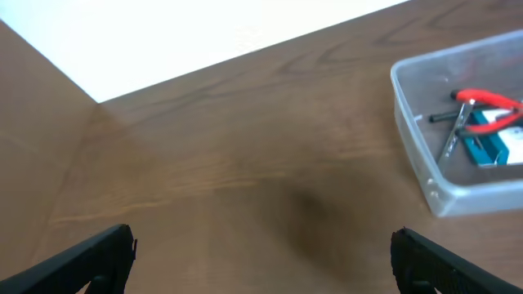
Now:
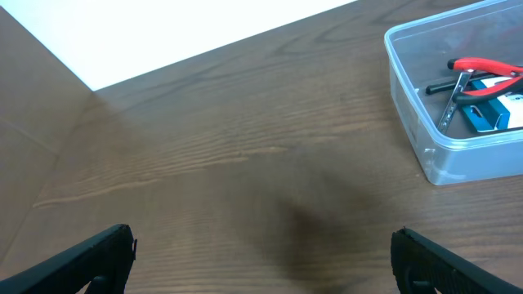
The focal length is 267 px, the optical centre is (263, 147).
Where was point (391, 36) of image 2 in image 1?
[396, 70]
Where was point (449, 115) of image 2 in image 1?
[451, 146]
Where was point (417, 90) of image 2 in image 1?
[420, 118]
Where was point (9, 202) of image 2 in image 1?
[24, 221]
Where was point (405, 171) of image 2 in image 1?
[409, 200]
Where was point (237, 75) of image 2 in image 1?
[243, 93]
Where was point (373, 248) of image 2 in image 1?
[378, 278]
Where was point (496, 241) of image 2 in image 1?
[495, 275]
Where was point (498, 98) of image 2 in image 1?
[499, 133]
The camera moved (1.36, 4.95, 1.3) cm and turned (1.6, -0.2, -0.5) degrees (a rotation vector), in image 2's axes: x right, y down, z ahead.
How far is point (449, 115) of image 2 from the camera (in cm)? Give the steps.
Match in image 1: (451, 146)
Lens distortion: small
Without the rotation = (451, 146) rotated by (-1.6, 0.2, 0.5) degrees = (452, 155)
Disparity in y = 155 - 115 = 40 px
Pixels from centre = 155 - 147 = 8 px
Depth = (focal length * move down - pixels from centre * move ahead) / disparity = (267 * 4.95 - 8 * 1.3) / 40 = (1321.65 - 10.4) / 40 = 1311.25 / 40 = 32.8 cm
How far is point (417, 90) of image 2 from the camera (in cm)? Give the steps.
Match in image 1: (420, 118)
Lens distortion: small
Without the rotation = (420, 118) rotated by (-1.6, 0.2, 0.5) degrees = (421, 127)
Disparity in y = 127 - 90 = 37 px
Pixels from centre = 127 - 147 = -20 px
Depth = (focal length * move down - pixels from centre * move ahead) / disparity = (267 * 4.95 - (-20) * 1.3) / 37 = (1321.65 - (-26)) / 37 = 1347.65 / 37 = 36.4 cm
